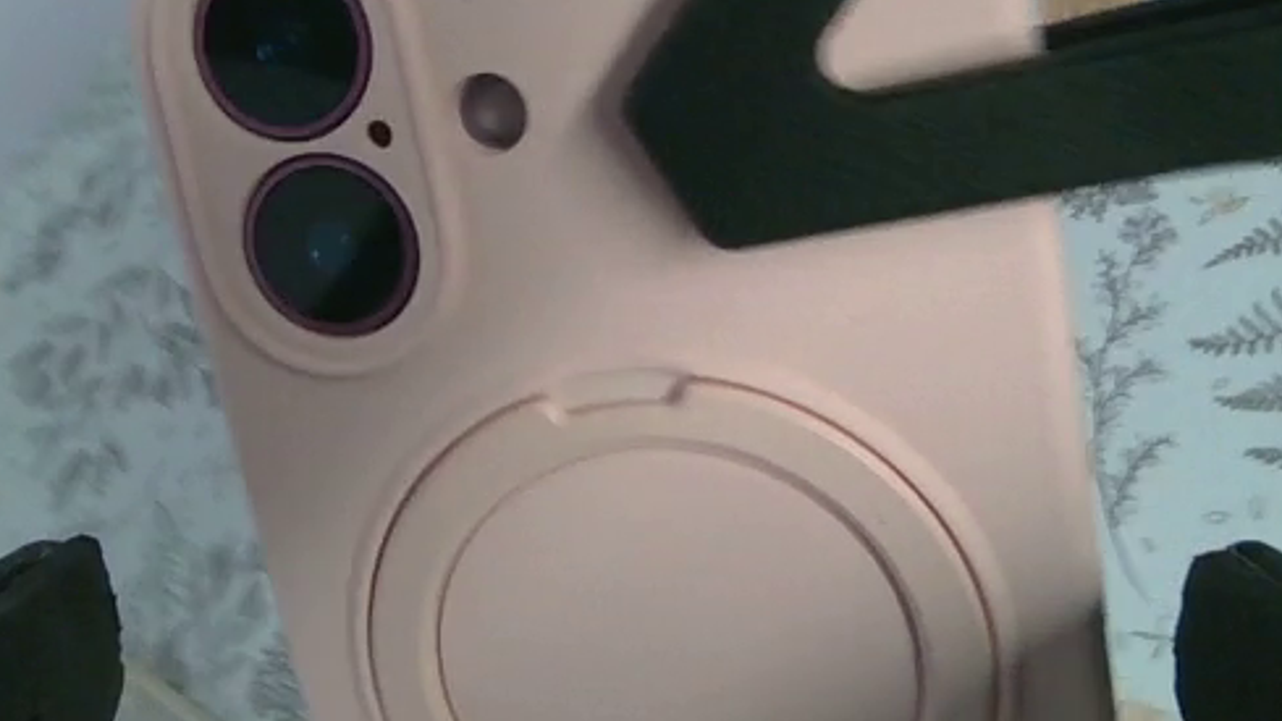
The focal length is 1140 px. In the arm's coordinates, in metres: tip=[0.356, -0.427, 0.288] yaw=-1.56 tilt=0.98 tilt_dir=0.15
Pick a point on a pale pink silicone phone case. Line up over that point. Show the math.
Pale pink silicone phone case: pixel (669, 329)
Spot straight below the gripper: (650, 603)
Gap right in the picture ≈ 0.005 m
Gap up in the picture ≈ 0.018 m
Picture right, in the arm's axes = (cos(yaw), sin(yaw)) = (cos(-1.56), sin(-1.56)) = (0.011, -1.000)
Picture up, in the arm's axes = (-sin(yaw), cos(yaw)) = (1.000, 0.011)
Move = gap right × picture right + gap up × picture up = 0.005 × (0.011, -1.000) + 0.018 × (1.000, 0.011) = (0.018, -0.005) m
Goal = tip + move = (0.356, -0.427) + (0.018, -0.005) = (0.374, -0.432) m
Distance to move = √(0.018² + (-0.005)²) = 0.019 m
Lined up before moving (within 0.02 m)? 0.019 < 0.02, so yes
